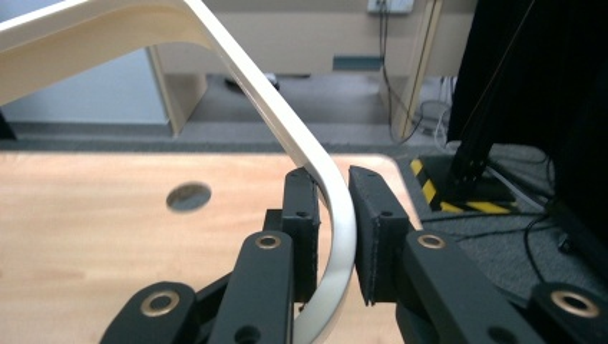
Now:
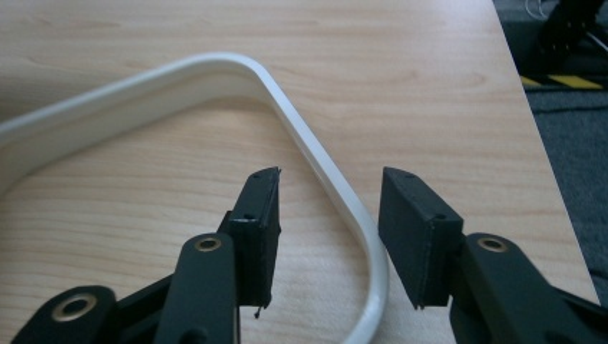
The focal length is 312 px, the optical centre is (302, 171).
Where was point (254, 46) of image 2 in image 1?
hidden
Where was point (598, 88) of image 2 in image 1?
[507, 212]
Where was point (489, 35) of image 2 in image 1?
hidden
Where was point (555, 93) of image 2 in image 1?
[476, 219]
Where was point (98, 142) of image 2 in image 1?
out of view
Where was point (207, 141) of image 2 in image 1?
out of view
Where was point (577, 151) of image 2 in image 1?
[506, 273]
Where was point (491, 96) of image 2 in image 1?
out of view
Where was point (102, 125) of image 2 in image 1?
out of view
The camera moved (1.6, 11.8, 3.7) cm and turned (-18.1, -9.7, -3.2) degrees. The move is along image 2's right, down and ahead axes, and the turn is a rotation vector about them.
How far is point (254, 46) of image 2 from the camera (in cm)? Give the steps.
Match in image 1: hidden, so can't triangulate
Estimated depth ≈ 23.8 cm
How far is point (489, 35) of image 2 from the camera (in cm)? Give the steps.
Match in image 1: hidden, so can't triangulate
Estimated depth ≈ 22.3 cm
